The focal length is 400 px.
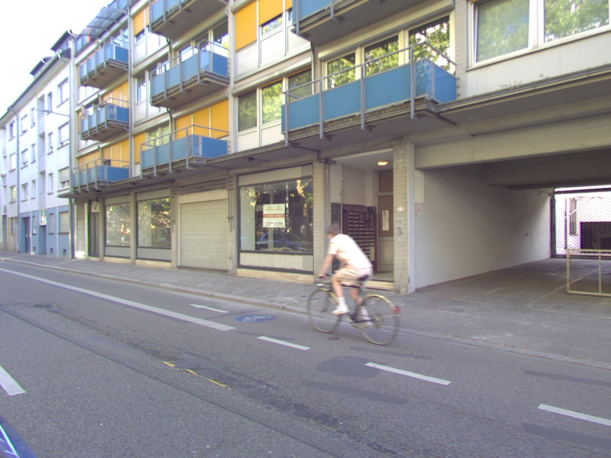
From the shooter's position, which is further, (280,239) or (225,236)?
(280,239)

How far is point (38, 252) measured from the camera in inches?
1230

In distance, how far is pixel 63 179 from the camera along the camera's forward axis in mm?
26898

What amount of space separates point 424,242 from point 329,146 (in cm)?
334

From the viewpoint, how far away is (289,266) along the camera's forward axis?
11.8 m

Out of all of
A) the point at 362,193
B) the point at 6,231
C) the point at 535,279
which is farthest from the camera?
the point at 6,231

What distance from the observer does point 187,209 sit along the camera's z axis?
1583 cm

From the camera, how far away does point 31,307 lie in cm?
918

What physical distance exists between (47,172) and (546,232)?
105 ft

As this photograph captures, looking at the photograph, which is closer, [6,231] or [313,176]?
[313,176]

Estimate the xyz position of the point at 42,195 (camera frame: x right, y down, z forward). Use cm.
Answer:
(-2024, -250, 3140)

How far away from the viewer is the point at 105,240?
22.0 m

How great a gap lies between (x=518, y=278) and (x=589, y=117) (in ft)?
16.7

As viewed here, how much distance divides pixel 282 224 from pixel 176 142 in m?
4.67

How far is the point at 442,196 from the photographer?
1038 centimetres

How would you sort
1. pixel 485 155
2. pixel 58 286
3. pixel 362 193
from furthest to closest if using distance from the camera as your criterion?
pixel 58 286 > pixel 362 193 > pixel 485 155

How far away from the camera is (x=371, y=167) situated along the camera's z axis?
12.1 m

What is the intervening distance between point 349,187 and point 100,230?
1613 centimetres

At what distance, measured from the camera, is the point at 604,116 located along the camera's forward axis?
6.87 meters

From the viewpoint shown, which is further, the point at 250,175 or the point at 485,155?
the point at 250,175

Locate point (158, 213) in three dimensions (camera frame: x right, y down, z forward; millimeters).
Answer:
(-8753, -922, 24161)

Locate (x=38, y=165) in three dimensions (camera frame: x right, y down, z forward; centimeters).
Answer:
(-2042, -474, 3128)

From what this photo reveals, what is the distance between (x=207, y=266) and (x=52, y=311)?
6567mm
